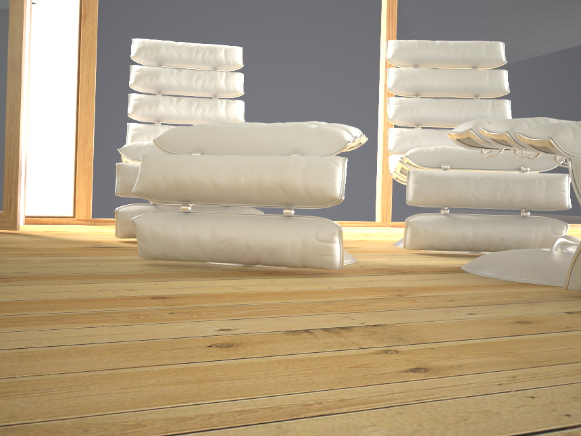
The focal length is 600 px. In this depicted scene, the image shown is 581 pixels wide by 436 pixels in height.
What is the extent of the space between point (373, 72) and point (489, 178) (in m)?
1.98

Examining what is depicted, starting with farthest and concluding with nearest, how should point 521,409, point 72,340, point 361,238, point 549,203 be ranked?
1. point 361,238
2. point 549,203
3. point 72,340
4. point 521,409

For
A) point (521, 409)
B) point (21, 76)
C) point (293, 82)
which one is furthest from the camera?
point (293, 82)

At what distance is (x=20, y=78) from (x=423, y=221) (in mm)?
1735

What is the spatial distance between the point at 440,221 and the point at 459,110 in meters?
0.82

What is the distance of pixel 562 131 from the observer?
4.41ft

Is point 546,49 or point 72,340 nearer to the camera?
point 72,340

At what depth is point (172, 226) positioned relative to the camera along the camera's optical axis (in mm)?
1559

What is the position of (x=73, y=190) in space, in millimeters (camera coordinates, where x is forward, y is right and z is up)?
(3244, -1175, 147)

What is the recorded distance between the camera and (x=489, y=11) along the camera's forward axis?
13.8 ft

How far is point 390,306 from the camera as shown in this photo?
3.66ft

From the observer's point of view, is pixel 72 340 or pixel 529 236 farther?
pixel 529 236

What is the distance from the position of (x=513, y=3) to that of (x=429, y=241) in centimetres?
295

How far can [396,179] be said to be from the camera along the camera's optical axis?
2.59 metres

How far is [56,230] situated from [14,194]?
1.16 feet

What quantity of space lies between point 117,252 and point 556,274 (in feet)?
4.19

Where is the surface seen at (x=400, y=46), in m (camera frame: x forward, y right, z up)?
(2.84, 0.53, 0.82)

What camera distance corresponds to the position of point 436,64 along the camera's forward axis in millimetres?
2862

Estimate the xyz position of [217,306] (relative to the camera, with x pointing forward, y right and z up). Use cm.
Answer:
(107, -13, -16)

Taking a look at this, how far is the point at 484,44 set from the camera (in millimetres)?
2822

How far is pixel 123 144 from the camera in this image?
3302 millimetres

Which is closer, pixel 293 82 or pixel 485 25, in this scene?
pixel 293 82

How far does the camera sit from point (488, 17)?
4202 millimetres
